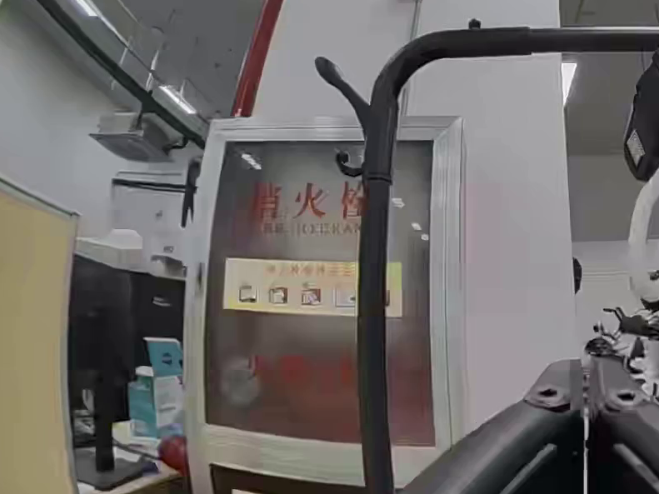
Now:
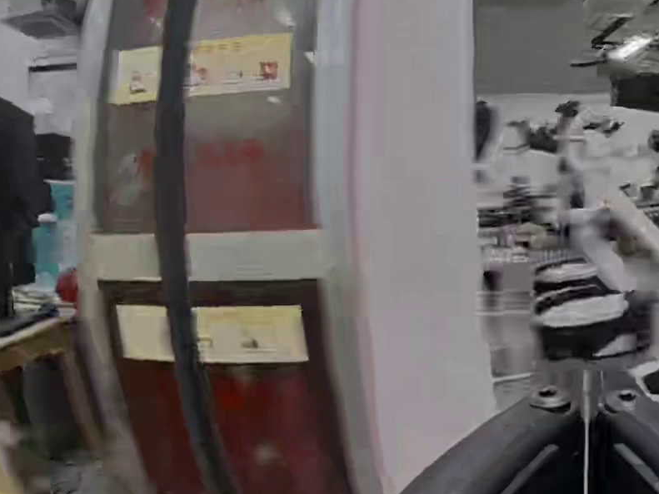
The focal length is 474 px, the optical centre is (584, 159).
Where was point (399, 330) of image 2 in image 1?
out of view
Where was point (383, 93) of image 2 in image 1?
[491, 307]
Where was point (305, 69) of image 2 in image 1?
[419, 296]
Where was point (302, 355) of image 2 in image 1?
out of view
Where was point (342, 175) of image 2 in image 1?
[459, 397]
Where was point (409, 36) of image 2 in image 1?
[514, 250]
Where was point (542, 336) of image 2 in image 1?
out of view
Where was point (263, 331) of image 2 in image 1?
out of view
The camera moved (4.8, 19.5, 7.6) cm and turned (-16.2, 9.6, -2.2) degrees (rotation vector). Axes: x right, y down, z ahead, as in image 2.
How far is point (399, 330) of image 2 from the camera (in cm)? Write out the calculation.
Same point in image 1: out of view, so can't triangulate
Depth by eye ≈ 105.0 cm
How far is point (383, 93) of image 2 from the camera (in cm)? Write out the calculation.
Same point in image 1: (491, 307)
Lens distortion: too large to triangulate
Depth by eye ≈ 108.7 cm
